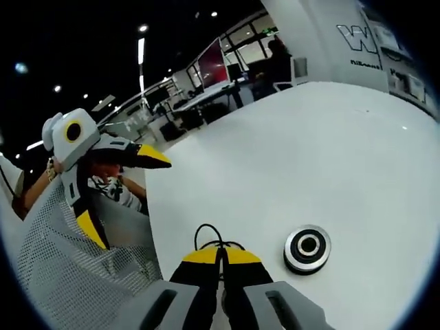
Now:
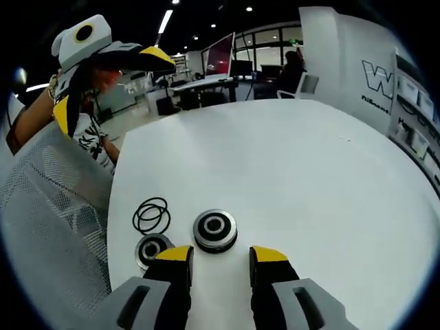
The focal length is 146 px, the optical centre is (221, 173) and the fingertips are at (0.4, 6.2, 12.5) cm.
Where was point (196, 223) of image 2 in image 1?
[288, 245]
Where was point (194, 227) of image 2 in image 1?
[286, 250]
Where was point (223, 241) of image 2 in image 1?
[319, 261]
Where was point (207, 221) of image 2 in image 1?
[301, 241]
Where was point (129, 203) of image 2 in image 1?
[179, 241]
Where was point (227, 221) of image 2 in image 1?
[322, 239]
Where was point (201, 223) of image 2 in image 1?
[293, 244]
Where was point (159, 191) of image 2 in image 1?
[204, 219]
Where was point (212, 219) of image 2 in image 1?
[306, 238]
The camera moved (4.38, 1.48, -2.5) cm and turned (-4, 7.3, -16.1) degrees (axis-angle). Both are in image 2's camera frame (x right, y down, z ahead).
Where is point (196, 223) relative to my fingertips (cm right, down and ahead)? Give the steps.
Same point in image 1: (288, 245)
Lens distortion: too large to triangulate
Depth ≈ 13.4 cm
Right of the camera ≈ -2.4 cm
Down from the camera ≈ 4.8 cm
From the fingertips = (right, down, depth) − fingertips = (-2.4, 4.8, 13.4) − (0.4, 6.2, 12.5) = (-2.8, -1.4, 0.9) cm
Would closing now pinch that exact spot? maybe
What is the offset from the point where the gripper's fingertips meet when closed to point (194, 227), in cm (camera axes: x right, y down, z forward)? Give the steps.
Same point in image 1: (286, 250)
Lens distortion: too large to triangulate
Depth ≈ 13.1 cm
Right of the camera ≈ -2.6 cm
Down from the camera ≈ 5.1 cm
From the fingertips = (right, down, depth) − fingertips = (-2.6, 5.1, 13.1) − (0.4, 6.2, 12.5) = (-3.0, -1.1, 0.6) cm
Would closing now pinch that exact spot? maybe
